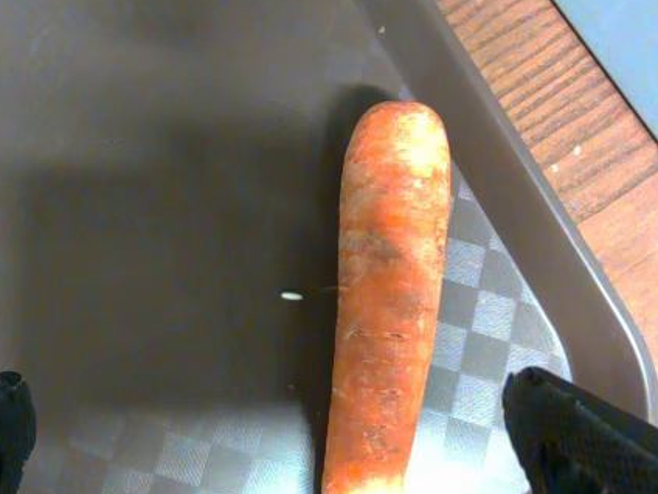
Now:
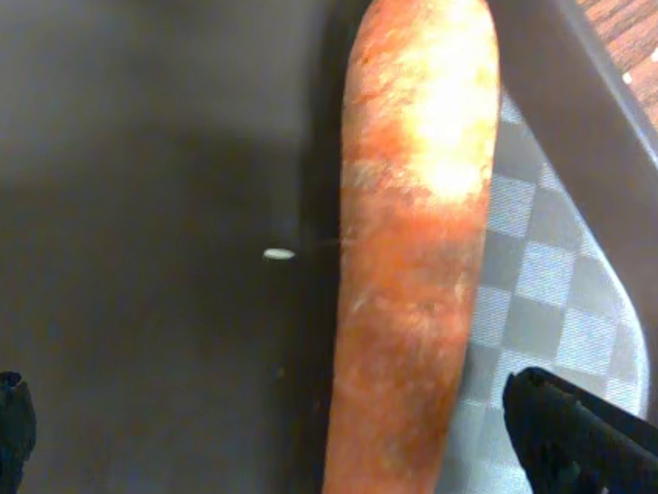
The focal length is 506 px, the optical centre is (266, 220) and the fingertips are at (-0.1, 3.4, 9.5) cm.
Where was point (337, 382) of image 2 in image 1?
[334, 391]
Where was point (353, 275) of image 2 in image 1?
[345, 312]
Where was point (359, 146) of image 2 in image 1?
[351, 221]
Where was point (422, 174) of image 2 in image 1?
[394, 242]
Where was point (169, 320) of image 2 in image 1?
[209, 342]
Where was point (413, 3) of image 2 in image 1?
[389, 124]
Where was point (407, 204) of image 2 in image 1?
[383, 263]
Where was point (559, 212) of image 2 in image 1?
[503, 268]
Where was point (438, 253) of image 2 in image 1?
[405, 298]
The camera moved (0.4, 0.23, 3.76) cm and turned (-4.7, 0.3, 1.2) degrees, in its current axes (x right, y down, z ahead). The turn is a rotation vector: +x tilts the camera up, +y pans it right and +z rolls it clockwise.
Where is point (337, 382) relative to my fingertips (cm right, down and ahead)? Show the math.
Same point in image 1: (334, 391)
Lens distortion: small
Corrected for the turn = (334, 391) rotated by (4.7, -0.3, -1.2) degrees = (333, 344)
Shift in y = 344 − 382 = -38 px
Pixels from centre = 344 − 220 = 124 px
Depth = (focal length × move down − pixels from centre × move ahead) ÷ shift = (506 × 0.23 − 124 × 3.76) ÷ (-38) = (116.38 − 466.24) ÷ (-38) = -349.86 ÷ (-38) = 9.2 cm
Right of the camera = (x − centre x) × depth ÷ focal length = (337 − 266) × 9.2 ÷ 506 = 1.3 cm
Down from the camera = (y − centre y) × depth ÷ focal length = (382 − 220) × 9.2 ÷ 506 = 2.9 cm
From the fingertips = (right, down, depth) − fingertips = (1.3, 2.9, 9.2) − (-0.1, 3.4, 9.5) = (1.4, -0.5, -0.3) cm
Between the fingers? yes
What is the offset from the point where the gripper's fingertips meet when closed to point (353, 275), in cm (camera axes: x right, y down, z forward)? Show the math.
Same point in image 1: (345, 312)
Lens distortion: small
Corrected for the turn = (345, 312) rotated by (4.7, -0.3, -1.2) degrees = (343, 268)
Shift in x = 343 − 353 = -10 px
Pixels from centre = 343 − 266 = 77 px
Depth = (focal length × move right − pixels from centre × move ahead) ÷ shift = (506 × 0.4 − 77 × 3.76) ÷ (-10) = (202.4 − 289.52) ÷ (-10) = -87.12 ÷ (-10) = 8.7 cm
Right of the camera = (x − centre x) × depth ÷ focal length = (353 − 266) × 8.7 ÷ 506 = 1.5 cm
Down from the camera = (y − centre y) × depth ÷ focal length = (275 − 220) × 8.7 ÷ 506 = 0.9 cm
From the fingertips = (right, down, depth) − fingertips = (1.5, 0.9, 8.7) − (-0.1, 3.4, 9.5) = (1.6, -2.5, -0.8) cm
Between the fingers? no
